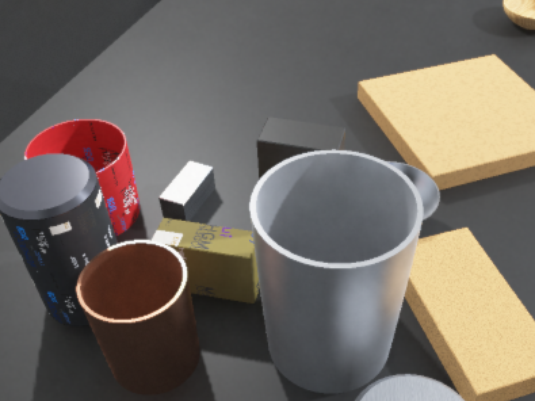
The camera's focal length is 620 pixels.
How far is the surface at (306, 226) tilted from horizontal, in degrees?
88°
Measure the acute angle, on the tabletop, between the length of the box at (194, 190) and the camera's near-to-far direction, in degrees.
26°
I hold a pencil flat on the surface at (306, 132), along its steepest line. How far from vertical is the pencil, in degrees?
90°
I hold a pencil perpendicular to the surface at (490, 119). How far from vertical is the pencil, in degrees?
0°
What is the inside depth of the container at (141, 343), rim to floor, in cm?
8.3 centimetres
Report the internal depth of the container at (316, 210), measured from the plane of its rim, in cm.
13.6 centimetres
